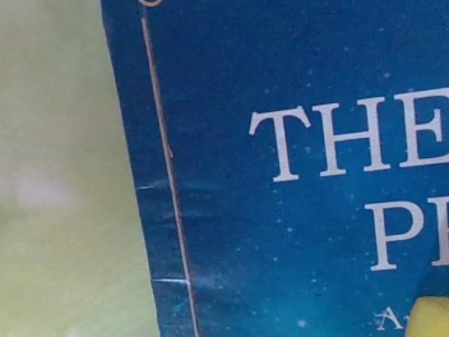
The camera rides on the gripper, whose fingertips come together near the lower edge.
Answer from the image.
the cover near (341, 146) left or right of hand = right
distance from camera to the cover near (341, 146) = 86 millimeters
vertical aim offset for the cover near (341, 146), gripper frame = up by 34 millimeters
